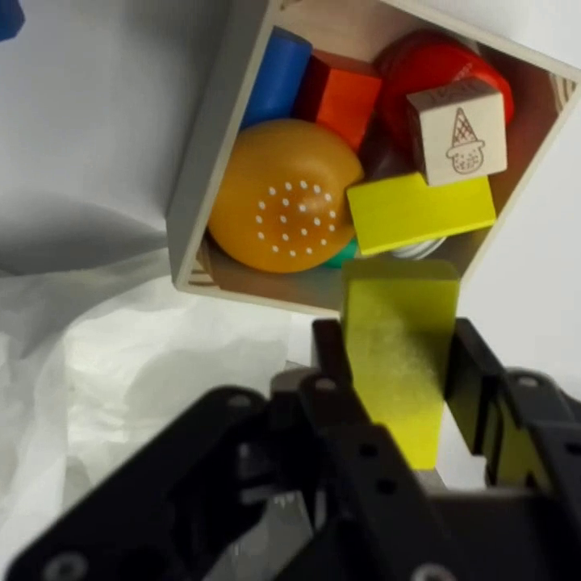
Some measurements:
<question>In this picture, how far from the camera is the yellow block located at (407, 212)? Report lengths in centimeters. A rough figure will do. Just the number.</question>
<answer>25</answer>
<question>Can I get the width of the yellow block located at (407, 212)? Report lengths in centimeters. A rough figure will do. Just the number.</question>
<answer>3</answer>
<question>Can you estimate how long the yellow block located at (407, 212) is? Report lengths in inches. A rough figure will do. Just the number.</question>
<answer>2</answer>
